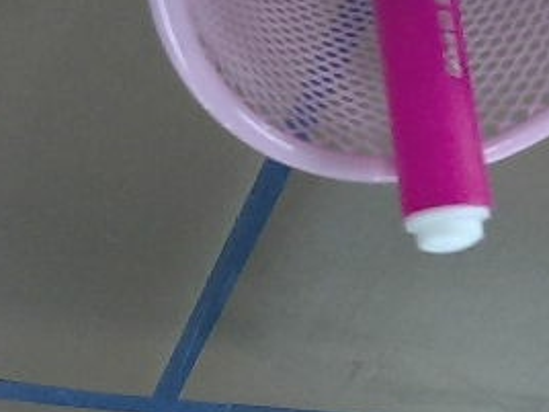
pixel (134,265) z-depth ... 31.9cm
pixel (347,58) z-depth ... 19.9cm
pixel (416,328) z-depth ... 36.7cm
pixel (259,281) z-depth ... 33.4cm
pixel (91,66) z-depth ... 26.8cm
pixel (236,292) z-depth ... 33.6cm
